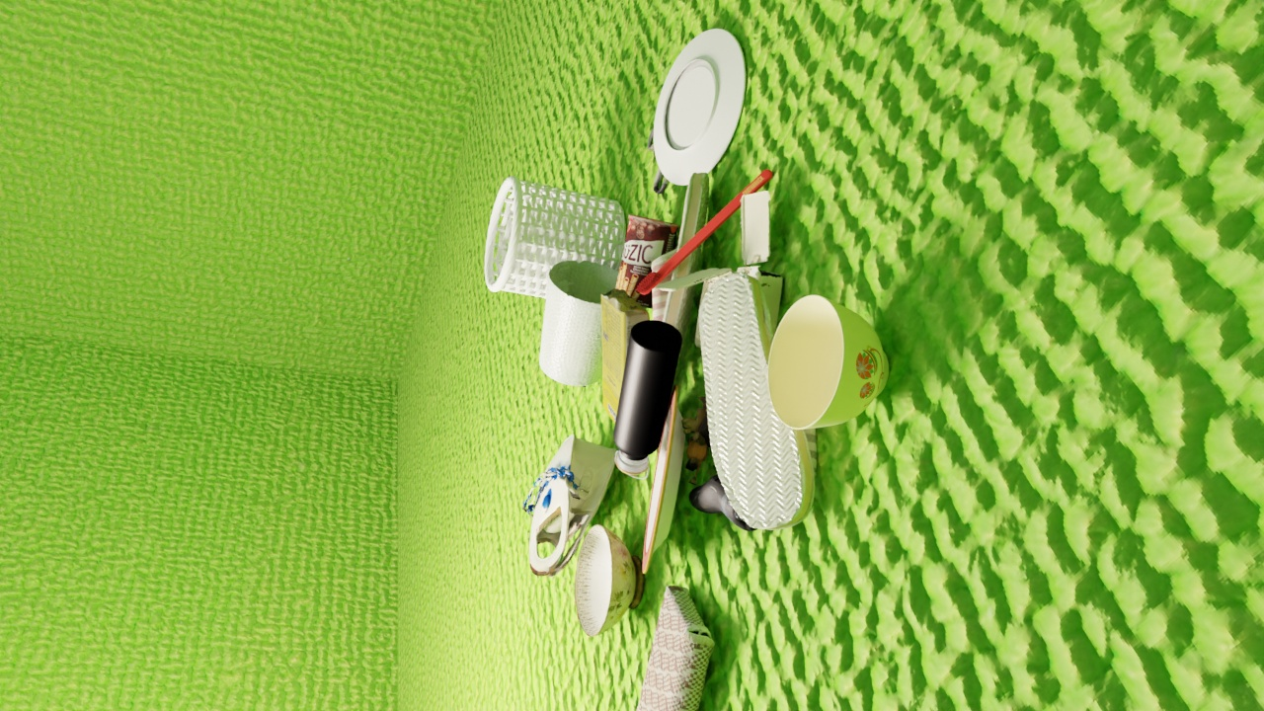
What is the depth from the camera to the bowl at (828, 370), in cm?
80.0
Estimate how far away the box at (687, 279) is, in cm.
102.5
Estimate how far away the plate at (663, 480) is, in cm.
110.3
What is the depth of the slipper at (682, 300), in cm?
115.1
